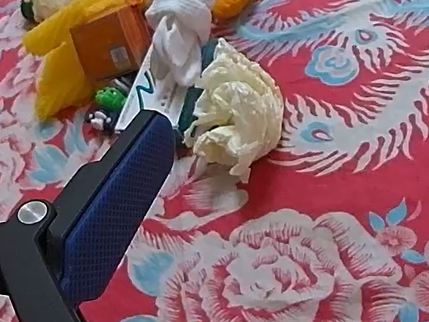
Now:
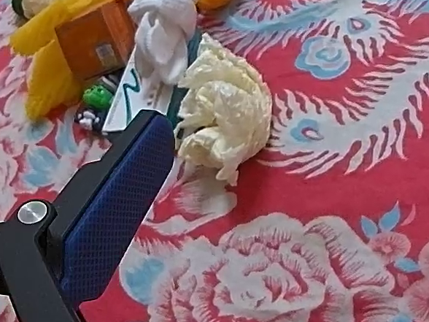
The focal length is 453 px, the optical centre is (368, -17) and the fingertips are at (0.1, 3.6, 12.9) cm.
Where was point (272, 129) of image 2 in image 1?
[284, 131]
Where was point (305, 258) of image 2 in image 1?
[314, 251]
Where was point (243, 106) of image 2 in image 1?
[258, 105]
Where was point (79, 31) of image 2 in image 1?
[93, 33]
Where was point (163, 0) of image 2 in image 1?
[180, 5]
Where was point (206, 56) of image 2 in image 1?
[222, 59]
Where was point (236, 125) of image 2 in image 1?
[251, 122]
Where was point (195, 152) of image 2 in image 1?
[210, 149]
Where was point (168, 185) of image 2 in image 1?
[176, 183]
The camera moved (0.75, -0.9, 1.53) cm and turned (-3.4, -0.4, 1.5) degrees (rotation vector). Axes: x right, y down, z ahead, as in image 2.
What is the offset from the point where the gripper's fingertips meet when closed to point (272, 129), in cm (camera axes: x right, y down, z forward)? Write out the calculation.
In image 1: (284, 131)
Lens distortion: large, but it mostly cancels out here
Without the rotation = (284, 131) rotated by (3.4, 0.4, -1.5) degrees = (292, 104)
Parallax in y = 104 - 129 = -25 px
Pixels from centre = 104 - (-17) = 121 px
Depth = (focal length * move down - pixels from centre * move ahead) / parallax = (453 * (-0.9) - 121 * 1.53) / (-25) = (-407.7 - 185.13) / (-25) = -592.83 / (-25) = 23.7 cm
Right of the camera: about -5.2 cm
Down from the camera: about 8.0 cm
Offset = (right, down, depth) - fingertips = (-5.2, 8.0, 23.7) - (0.1, 3.6, 12.9) = (-5.3, 4.4, 10.8) cm
Between the fingers? no
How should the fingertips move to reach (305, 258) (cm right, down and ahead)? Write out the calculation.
In image 1: (314, 251)
Lens distortion: too large to triangulate
Estimated depth: about 17.2 cm
Right of the camera: about -2.8 cm
Down from the camera: about 12.1 cm
Offset = (right, down, depth) - fingertips = (-2.8, 12.1, 17.2) - (0.1, 3.6, 12.9) = (-2.9, 8.5, 4.3) cm
Between the fingers? no
